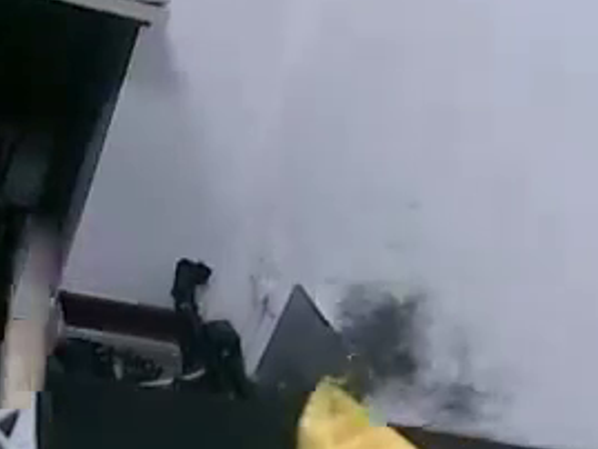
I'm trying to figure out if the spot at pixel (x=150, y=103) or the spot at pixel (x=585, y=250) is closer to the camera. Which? the spot at pixel (x=585, y=250)
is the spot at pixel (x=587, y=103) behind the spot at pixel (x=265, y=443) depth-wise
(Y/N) Y
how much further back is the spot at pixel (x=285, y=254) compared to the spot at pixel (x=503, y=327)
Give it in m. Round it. around 0.6 meters
